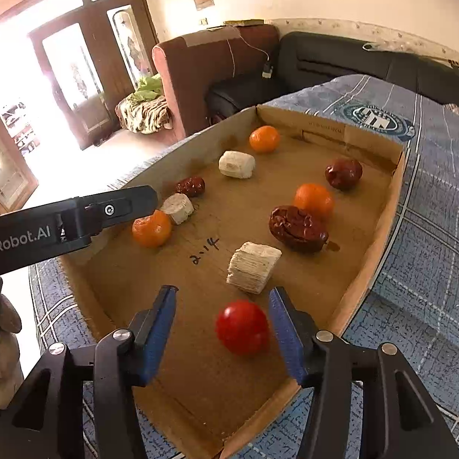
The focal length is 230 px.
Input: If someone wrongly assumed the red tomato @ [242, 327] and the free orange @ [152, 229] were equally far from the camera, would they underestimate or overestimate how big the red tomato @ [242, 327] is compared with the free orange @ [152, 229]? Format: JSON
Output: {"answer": "overestimate"}
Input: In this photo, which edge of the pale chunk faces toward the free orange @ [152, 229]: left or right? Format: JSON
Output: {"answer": "left"}
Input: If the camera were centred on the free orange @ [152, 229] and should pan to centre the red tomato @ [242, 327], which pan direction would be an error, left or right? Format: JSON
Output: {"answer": "left"}
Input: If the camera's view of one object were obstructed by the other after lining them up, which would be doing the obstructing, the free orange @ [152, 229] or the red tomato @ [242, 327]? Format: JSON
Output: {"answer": "the red tomato"}
